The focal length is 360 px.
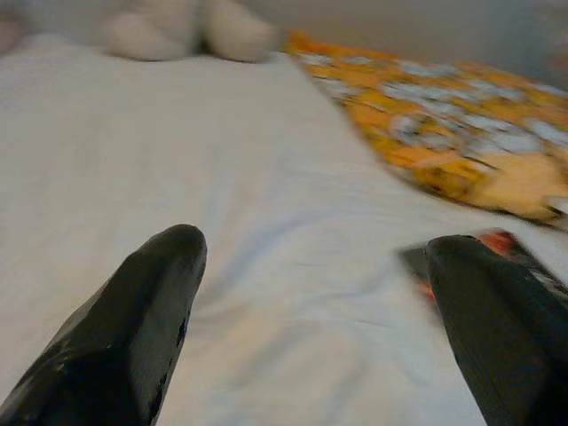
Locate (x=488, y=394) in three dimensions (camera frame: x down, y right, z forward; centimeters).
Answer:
(3.6, 4.0, 7.3)

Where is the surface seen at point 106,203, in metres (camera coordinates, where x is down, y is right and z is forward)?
(-0.013, -0.212, 0.415)

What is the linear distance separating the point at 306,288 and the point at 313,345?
58 millimetres

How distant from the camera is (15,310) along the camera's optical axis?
11.23 inches

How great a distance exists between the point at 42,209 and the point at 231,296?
9.77 inches

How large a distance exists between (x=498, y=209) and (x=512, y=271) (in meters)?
0.477

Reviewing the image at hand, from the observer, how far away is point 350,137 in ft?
2.161

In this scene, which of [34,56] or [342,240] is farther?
[34,56]

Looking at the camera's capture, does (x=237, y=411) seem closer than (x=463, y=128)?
Yes

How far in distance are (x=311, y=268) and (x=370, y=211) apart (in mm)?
141

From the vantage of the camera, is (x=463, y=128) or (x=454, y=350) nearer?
(x=454, y=350)

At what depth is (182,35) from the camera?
960 millimetres

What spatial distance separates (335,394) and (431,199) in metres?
0.332

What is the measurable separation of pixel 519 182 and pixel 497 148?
177 millimetres

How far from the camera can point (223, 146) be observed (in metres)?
0.569

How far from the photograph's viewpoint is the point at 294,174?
0.520m

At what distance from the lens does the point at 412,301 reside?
1.099 feet

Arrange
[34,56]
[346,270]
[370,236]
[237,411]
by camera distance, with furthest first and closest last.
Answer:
[34,56], [370,236], [346,270], [237,411]

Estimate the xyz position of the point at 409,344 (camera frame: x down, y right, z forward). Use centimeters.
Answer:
(10.8, 9.9, 30.0)

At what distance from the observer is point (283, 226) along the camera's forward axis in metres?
0.411

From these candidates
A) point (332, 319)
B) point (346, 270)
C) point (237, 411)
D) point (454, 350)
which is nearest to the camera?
point (454, 350)

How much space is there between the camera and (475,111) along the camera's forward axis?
83.4 cm

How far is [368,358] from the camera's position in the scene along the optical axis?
0.289 m
